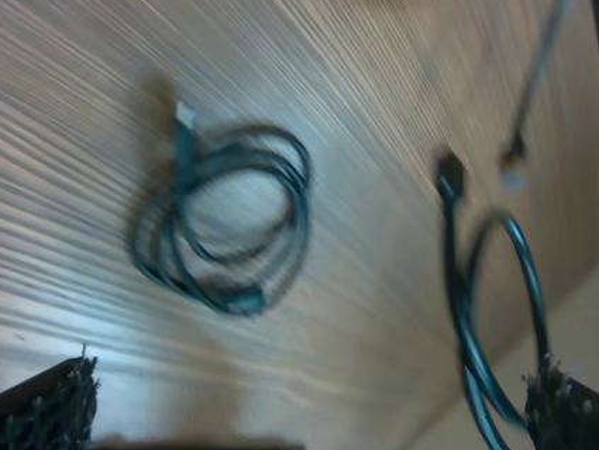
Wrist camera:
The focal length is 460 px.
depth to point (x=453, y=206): 18 in.
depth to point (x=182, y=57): 9 in.
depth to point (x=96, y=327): 12 in.
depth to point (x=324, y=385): 21 in.
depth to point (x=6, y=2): 7 in.
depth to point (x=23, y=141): 9 in.
